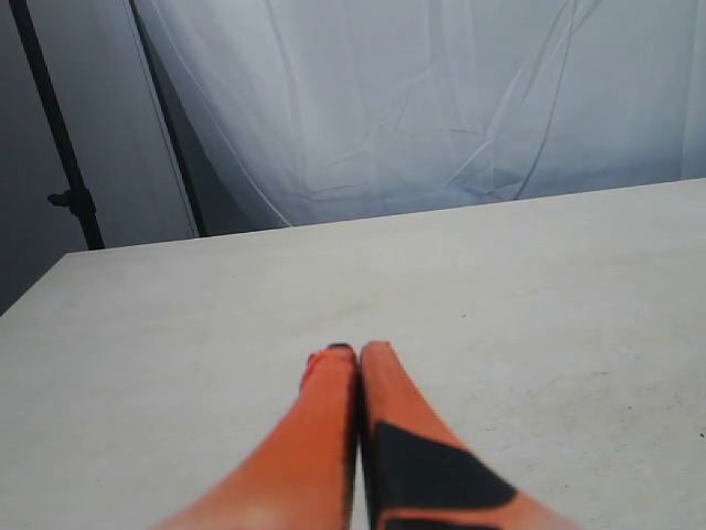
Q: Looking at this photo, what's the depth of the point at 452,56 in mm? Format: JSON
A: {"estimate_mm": 727}
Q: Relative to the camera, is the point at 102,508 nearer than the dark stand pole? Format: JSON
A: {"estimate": true}
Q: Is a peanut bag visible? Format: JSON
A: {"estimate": false}
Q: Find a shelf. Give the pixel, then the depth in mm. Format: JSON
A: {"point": null, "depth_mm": null}
